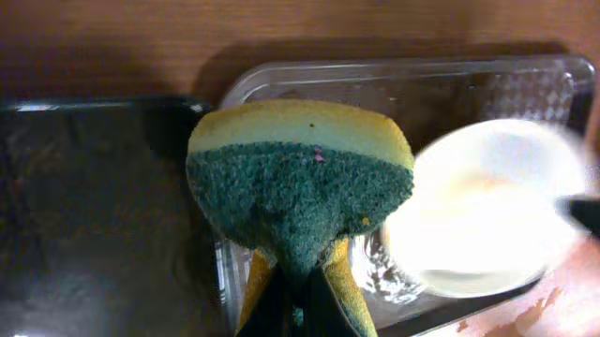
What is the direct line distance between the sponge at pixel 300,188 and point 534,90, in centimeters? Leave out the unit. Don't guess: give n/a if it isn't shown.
35.9
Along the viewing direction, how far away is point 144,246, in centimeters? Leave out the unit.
23.4
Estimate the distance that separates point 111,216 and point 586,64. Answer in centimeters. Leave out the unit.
48.3
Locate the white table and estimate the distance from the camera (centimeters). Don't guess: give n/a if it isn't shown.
n/a
